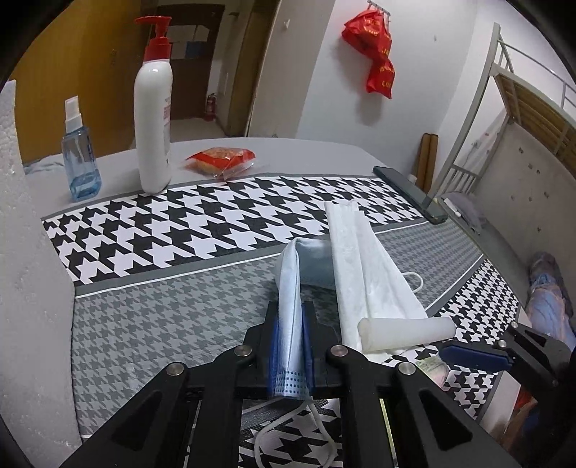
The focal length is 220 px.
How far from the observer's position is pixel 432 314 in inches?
7.01

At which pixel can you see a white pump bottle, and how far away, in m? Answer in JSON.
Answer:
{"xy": [153, 126], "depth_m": 0.158}

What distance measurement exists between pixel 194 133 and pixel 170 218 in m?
2.851

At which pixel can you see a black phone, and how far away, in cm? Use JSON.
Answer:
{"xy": [410, 194], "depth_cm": 34.4}

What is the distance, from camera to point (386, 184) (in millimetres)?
372

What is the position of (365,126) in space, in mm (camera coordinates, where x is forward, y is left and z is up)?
(1345, -541, 884)

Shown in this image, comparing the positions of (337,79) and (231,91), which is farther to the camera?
(231,91)

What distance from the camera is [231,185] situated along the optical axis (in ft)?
0.813

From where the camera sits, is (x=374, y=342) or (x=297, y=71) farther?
(x=297, y=71)

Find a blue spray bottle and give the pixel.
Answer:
(79, 162)

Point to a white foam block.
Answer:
[22,252]

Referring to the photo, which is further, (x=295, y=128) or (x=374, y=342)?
(x=295, y=128)

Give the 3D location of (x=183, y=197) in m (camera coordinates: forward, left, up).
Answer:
(0.215, 0.115, 0.057)

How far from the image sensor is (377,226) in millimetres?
259

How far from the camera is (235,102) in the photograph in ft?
6.994

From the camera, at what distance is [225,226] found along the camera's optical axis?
0.199m

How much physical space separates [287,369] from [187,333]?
0.076m

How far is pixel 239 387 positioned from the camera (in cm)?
6.2

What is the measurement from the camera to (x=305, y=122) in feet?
3.825

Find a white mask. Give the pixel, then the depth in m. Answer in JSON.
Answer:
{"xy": [364, 266], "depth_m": 0.159}

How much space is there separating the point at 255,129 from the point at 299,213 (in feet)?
5.879

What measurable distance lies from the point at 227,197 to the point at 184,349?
0.166m

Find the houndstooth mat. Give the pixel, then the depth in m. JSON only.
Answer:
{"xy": [162, 317], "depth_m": 0.125}
